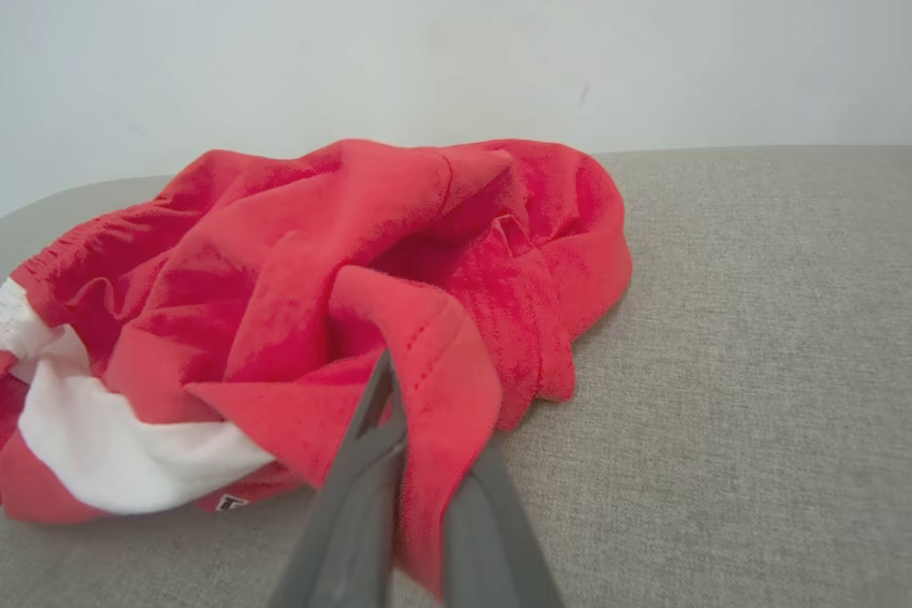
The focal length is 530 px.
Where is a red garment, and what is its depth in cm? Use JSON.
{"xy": [349, 241], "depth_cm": 14.1}
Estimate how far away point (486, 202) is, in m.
0.184
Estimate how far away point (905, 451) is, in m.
0.145
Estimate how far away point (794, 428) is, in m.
0.157
